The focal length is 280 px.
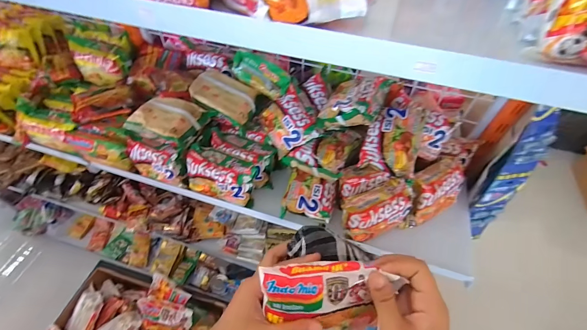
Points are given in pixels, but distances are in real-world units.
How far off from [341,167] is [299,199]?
105 millimetres

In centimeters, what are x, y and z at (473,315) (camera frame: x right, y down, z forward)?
(94.9, 79.6, 148.1)

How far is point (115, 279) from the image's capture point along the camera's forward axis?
0.818m

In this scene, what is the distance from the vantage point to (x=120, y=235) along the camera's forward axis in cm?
132.8

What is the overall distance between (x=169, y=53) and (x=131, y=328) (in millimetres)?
694

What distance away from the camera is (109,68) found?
0.655 metres

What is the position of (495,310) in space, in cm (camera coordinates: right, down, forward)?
(102.1, 73.6, 141.7)

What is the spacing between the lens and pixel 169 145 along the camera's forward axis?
1.941 feet

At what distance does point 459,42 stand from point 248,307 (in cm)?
46.2

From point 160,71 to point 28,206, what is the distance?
4.283 ft

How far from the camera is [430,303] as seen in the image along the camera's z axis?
0.252 metres

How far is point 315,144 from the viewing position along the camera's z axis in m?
0.572

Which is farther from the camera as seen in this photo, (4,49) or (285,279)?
(4,49)

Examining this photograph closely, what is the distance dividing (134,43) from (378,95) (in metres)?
0.615

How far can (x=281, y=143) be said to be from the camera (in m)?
0.587

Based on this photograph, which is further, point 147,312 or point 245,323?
point 147,312

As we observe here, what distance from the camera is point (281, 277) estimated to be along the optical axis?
0.262m

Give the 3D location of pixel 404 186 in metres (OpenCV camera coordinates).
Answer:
(0.213, 0.042, 0.535)

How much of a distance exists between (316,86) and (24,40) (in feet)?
2.382

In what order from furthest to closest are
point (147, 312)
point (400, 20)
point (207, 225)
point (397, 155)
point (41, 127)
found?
point (207, 225)
point (147, 312)
point (41, 127)
point (397, 155)
point (400, 20)

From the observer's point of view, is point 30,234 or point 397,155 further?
point 30,234

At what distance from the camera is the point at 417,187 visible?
540mm

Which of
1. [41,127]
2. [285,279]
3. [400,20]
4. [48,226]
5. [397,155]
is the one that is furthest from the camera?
[48,226]
